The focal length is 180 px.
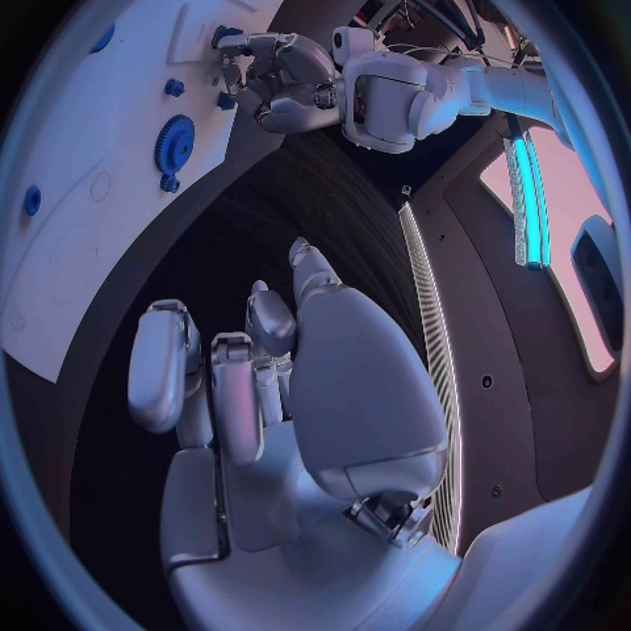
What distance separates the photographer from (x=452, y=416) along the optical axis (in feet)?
3.310

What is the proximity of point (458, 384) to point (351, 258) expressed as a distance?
46.37 inches

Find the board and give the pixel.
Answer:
(79,196)

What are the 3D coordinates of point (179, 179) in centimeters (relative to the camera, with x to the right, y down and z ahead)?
(-19.2, -15.9, 18.8)

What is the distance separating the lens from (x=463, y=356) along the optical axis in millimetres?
1131

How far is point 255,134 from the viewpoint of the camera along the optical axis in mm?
351

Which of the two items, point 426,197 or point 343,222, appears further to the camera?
point 426,197

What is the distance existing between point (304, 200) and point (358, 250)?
0.492 meters

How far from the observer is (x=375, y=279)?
1.277m

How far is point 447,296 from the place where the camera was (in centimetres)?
145.0

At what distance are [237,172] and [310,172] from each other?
3.617 feet

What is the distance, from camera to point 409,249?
2.177 m

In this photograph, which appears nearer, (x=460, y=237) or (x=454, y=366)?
(x=454, y=366)

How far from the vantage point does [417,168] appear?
213.9cm

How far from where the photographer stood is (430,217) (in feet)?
6.505

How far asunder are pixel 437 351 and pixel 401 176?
2.215 m

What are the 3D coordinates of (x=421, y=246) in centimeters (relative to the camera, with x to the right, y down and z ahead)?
(143.2, -71.3, 197.3)

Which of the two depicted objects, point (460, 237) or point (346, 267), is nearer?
point (346, 267)
